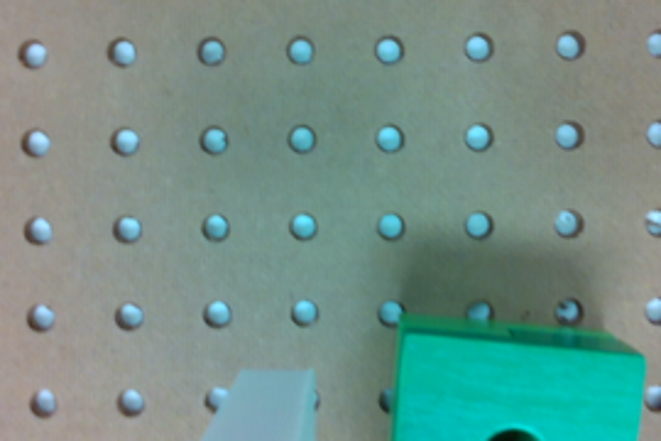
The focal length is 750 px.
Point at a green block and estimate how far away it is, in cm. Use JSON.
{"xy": [505, 407], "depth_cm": 18.6}
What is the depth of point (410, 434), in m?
0.187
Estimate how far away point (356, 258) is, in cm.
21.5
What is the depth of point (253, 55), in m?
0.213
